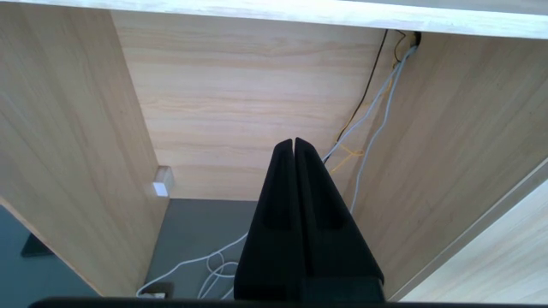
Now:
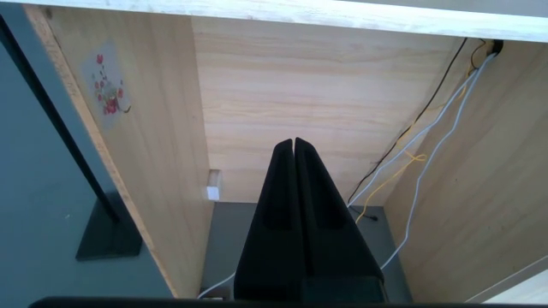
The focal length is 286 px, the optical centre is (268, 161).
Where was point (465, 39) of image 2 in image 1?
[387, 32]
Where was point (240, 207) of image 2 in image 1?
[191, 203]
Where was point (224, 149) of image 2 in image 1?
[169, 144]
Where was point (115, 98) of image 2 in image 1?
out of view
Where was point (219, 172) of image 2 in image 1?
[168, 168]
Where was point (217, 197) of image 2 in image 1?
[165, 193]
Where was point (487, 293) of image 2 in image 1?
[407, 287]
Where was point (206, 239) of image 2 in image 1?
[155, 234]
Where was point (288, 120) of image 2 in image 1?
[226, 115]
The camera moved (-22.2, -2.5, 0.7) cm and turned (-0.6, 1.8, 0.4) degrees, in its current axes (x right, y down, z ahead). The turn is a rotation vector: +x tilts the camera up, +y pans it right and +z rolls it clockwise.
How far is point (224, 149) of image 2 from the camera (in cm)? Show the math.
Same point in image 1: (169, 144)
Lens distortion: small
With the camera's turn undone = (169, 144) rotated by (0.6, -1.8, -0.4) degrees = (159, 142)
Disparity in x = 159 - 224 = -65 px
Pixels from centre = 159 - 268 = -109 px
Depth = (focal length * move right - pixels from centre * move ahead) / disparity = (286 * (-22.2) - (-109) * 0.7) / (-65) = (-6349.2 - (-76.3)) / (-65) = -6272.9 / (-65) = 96.5 cm
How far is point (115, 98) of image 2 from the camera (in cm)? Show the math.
Same point in image 1: out of view, so can't triangulate
Depth: about 35.5 cm
